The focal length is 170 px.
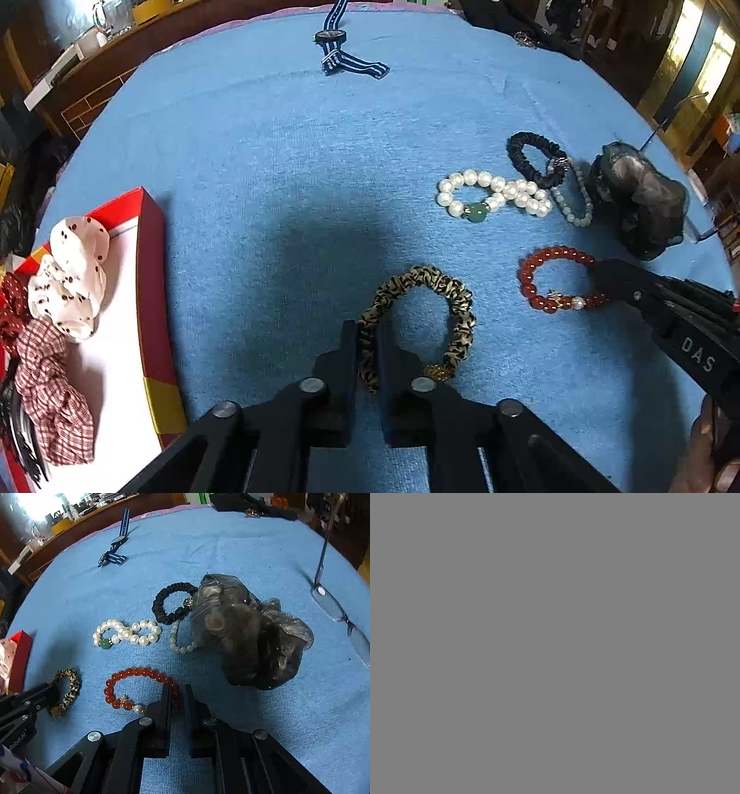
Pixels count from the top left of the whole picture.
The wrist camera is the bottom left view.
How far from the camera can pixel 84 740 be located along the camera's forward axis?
5.7 centimetres

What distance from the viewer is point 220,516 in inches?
12.87

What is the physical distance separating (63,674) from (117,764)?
0.542 feet

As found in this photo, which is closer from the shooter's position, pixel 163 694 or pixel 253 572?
pixel 163 694

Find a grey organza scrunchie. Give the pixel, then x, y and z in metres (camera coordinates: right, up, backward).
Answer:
[252,633], at (0.033, 0.005, -0.076)

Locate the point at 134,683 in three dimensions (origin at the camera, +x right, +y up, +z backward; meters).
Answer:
(-0.045, -0.037, -0.142)

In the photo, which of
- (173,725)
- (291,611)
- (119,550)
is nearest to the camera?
(173,725)

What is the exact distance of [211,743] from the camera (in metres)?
0.069

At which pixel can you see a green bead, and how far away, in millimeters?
(106,644), 165 millimeters

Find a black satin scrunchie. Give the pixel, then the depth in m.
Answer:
(170, 606), 0.182 m

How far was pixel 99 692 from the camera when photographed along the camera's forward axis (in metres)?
0.143

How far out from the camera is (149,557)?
25.2cm

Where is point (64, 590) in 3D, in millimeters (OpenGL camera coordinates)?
(-255, 117, -271)

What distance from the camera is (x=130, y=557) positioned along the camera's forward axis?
0.879 ft

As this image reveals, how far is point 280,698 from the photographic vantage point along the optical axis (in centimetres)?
11.3

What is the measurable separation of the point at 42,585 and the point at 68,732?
0.467 metres

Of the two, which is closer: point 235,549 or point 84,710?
point 84,710

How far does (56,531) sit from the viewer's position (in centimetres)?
47.4

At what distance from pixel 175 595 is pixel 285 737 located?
0.184 metres
